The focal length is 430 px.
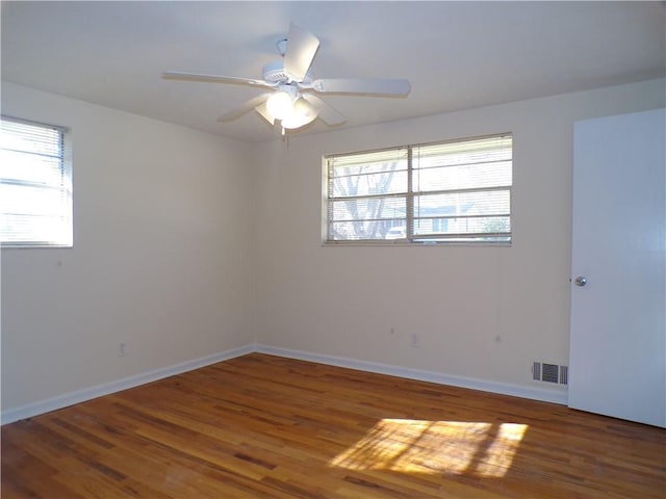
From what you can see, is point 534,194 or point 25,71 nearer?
point 25,71

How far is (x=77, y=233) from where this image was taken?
341 cm

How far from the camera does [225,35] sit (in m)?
2.39

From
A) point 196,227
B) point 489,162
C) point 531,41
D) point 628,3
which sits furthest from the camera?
point 196,227

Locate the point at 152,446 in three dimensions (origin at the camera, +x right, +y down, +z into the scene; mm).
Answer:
(-1102, 1203, 2631)

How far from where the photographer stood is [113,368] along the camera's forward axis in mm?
3656

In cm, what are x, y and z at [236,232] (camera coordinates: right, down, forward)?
(-108, -19, 484)

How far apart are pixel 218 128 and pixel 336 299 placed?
2.10 m

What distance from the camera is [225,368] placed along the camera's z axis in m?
4.34

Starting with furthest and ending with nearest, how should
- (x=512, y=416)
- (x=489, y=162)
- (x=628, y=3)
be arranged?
1. (x=489, y=162)
2. (x=512, y=416)
3. (x=628, y=3)

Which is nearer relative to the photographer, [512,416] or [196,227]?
[512,416]

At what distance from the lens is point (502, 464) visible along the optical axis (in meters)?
2.42

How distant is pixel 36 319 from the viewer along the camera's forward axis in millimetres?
3162

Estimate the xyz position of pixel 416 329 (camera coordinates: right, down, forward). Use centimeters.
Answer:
(78, 74, 400)

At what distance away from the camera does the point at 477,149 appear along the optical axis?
149 inches

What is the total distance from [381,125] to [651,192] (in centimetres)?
226

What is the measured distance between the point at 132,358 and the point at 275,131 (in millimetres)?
2558

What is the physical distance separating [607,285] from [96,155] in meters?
4.06

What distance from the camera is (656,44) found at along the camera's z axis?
8.21 feet

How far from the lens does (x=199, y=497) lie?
2.10 meters

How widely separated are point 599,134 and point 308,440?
9.64 feet

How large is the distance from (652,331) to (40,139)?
15.2 ft

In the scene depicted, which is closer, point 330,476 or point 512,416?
point 330,476
